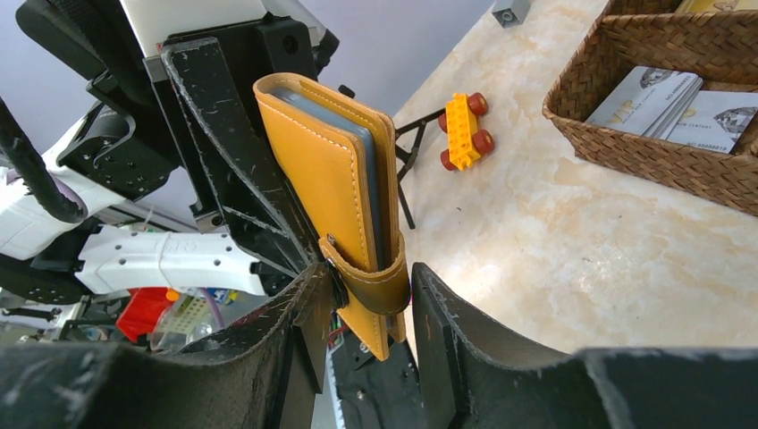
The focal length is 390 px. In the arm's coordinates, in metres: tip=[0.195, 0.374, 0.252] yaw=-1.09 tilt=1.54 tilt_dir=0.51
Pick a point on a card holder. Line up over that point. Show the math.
Card holder: at (319, 152)
Where the gripper would land: (368, 270)
Gap right in the image ~ 0.023 m, ignoring height (the point only appears left of the landing spot because of the viewpoint)
Gap up in the image ~ 0.014 m
Image right, in the arm's axes = (cos(yaw), sin(yaw)) = (cos(-1.09), sin(-1.09)) = (0.462, -0.887)
Image up, in the arm's axes = (-sin(yaw), cos(yaw)) = (0.887, 0.462)
Move = gap right * image right + gap up * image up = 0.023 * (0.462, -0.887) + 0.014 * (0.887, 0.462) = (0.023, -0.014) m
New position = tip + move = (0.195, 0.374) + (0.023, -0.014) = (0.218, 0.360) m
Length of the move = sqrt(0.023**2 + (-0.014)**2) = 0.027 m
Already lined up (within 0.02 m)? 0.027 >= 0.02, so no
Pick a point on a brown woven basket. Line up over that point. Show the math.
Brown woven basket: at (703, 44)
Where the gripper would land: (368, 270)
Gap right in the image ~ 0.166 m
Gap up in the image ~ 0.197 m
Image right, in the arm's axes = (cos(yaw), sin(yaw)) = (cos(-1.09), sin(-1.09)) = (0.462, -0.887)
Image up, in the arm's axes = (-sin(yaw), cos(yaw)) = (0.887, 0.462)
Move = gap right * image right + gap up * image up = 0.166 * (0.462, -0.887) + 0.197 * (0.887, 0.462) = (0.251, -0.056) m
New position = tip + move = (0.195, 0.374) + (0.251, -0.056) = (0.446, 0.318) m
Length of the move = sqrt(0.251**2 + (-0.056)**2) = 0.257 m
Already lined up (within 0.02 m)? 0.257 >= 0.02, so no
